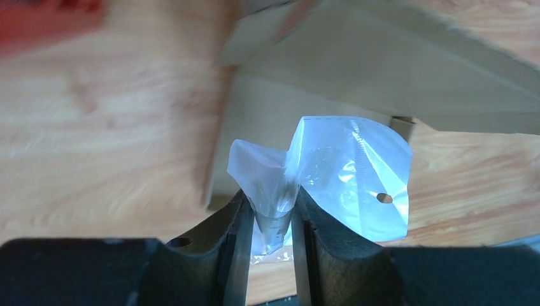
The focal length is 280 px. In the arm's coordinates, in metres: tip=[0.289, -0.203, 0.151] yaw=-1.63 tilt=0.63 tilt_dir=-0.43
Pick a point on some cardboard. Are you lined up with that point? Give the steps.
Cardboard: pixel (368, 58)
Where the gripper would land if it went straight down: (272, 187)
Error right in the image ≈ 0.064 m
Error up in the image ≈ 0.069 m
Image right, in the arm's axes = (cos(yaw), sin(yaw)) = (cos(-1.63), sin(-1.63)) = (-0.059, -0.998)
Image up, in the arm's axes = (-sin(yaw), cos(yaw)) = (0.998, -0.059)
Move = error right × image right + error up × image up = 0.064 × (-0.059, -0.998) + 0.069 × (0.998, -0.059) = (0.065, -0.068) m
Target = tip + move = (0.289, -0.203) + (0.065, -0.068) = (0.354, -0.271) m
Length of the move = √(0.065² + (-0.068)²) = 0.094 m
Lined up (within 0.02 m)? 0.094 ≥ 0.02, so no
